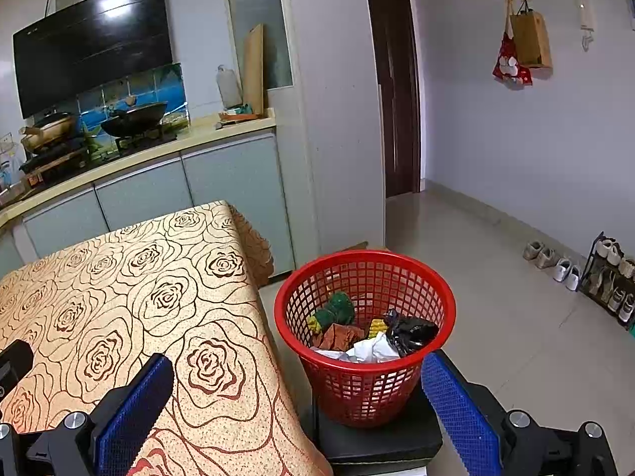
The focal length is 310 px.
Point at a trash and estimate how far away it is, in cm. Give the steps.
Location: (340, 311)
Edge pixels: (316, 333), (351, 300)
Apparent size = √((351 − 316)² + (333 − 300)²) = 48 px
True size ≈ 6.7 cm
Distance = focal length × true size ÷ apparent size = 310 × 6.7 ÷ 48 = 43.3 cm
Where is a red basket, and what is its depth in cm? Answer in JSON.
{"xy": [357, 395], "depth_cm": 31.3}
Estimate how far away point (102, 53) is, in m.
0.986
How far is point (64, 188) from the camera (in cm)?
89.2
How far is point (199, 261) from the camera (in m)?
0.447
